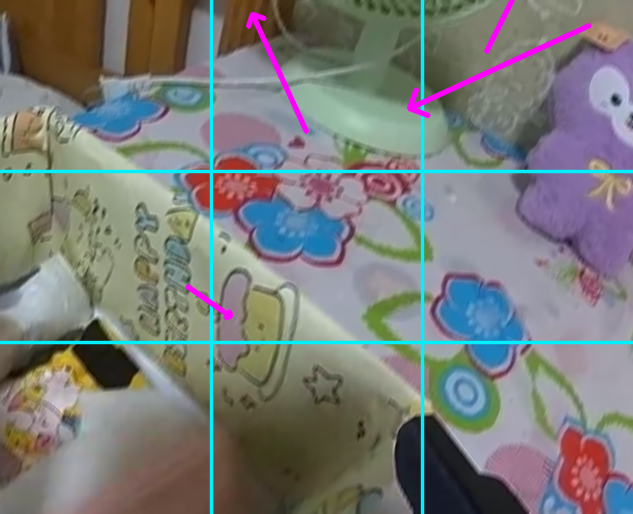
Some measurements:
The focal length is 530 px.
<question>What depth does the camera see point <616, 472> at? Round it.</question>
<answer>29 centimeters</answer>
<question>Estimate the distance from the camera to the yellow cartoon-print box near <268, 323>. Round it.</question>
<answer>17 centimeters</answer>
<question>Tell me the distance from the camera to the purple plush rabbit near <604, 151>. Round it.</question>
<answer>40 centimeters</answer>
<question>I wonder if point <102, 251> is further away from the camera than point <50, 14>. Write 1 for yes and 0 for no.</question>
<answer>0</answer>
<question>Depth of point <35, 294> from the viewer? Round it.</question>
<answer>19 centimeters</answer>
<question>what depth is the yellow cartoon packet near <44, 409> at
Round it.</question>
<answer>16 centimeters</answer>
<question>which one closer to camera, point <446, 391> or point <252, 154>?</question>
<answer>Point <446, 391></answer>
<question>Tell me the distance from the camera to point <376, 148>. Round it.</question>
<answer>45 centimeters</answer>
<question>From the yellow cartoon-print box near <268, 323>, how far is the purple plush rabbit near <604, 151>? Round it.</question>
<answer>37 centimeters</answer>
